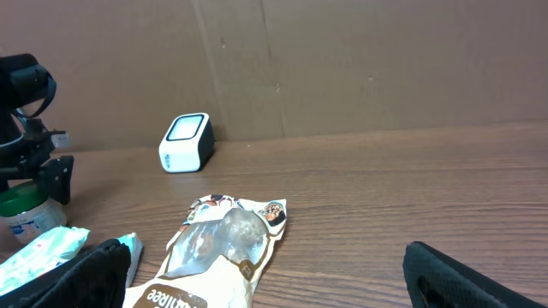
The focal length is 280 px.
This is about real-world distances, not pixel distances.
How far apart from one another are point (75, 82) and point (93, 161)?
0.220 metres

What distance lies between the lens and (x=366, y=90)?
1.840ft

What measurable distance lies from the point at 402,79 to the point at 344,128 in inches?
5.87

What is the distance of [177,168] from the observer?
573mm

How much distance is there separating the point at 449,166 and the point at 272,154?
0.315 meters

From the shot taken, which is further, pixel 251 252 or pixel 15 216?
pixel 15 216

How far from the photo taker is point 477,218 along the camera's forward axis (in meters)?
0.328

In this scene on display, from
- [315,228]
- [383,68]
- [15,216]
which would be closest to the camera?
[315,228]

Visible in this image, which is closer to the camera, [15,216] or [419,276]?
[419,276]

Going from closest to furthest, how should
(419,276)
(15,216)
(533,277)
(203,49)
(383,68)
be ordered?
(419,276), (533,277), (15,216), (383,68), (203,49)

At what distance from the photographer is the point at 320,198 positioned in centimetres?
41.9

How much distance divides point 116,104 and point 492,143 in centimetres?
84.7

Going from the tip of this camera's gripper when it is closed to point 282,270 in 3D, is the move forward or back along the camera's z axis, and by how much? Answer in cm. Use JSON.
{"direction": "forward", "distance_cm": 21.6}

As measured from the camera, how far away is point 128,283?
0.329 meters

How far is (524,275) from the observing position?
25.7cm

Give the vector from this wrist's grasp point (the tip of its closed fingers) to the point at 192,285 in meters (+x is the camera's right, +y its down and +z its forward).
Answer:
(-0.077, 0.095, 0.175)

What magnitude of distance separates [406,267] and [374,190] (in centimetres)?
33.6

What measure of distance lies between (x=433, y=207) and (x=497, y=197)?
8.1cm

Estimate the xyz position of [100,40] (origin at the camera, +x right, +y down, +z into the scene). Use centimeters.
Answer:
(-41.3, -27.1, 66.5)

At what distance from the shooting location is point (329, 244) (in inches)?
13.14

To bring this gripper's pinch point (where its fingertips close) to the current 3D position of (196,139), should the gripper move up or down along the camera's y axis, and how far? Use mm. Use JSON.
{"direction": "up", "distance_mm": 61}

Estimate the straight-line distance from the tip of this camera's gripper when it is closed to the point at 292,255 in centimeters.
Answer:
25.1

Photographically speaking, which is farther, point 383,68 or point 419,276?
point 383,68

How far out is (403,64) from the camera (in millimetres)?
523

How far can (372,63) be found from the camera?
21.09 inches

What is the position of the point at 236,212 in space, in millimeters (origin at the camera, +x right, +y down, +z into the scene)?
(-45, 78, 361)

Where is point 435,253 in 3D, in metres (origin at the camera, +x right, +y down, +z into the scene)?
(0.048, 0.029, 0.080)
